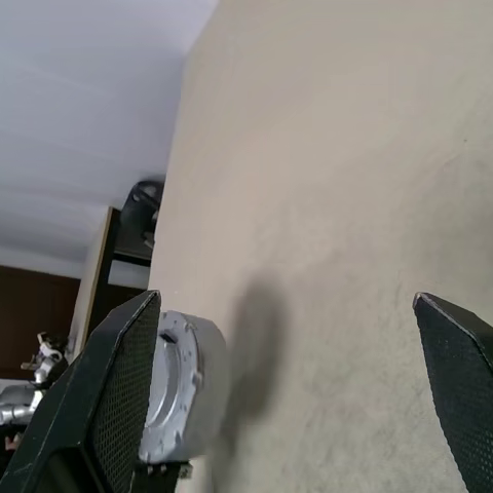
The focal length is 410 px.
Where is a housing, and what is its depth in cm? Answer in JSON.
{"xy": [179, 385], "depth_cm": 23.8}
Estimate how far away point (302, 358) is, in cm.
24.0
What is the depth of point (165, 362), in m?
0.24
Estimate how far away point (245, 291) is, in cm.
33.1
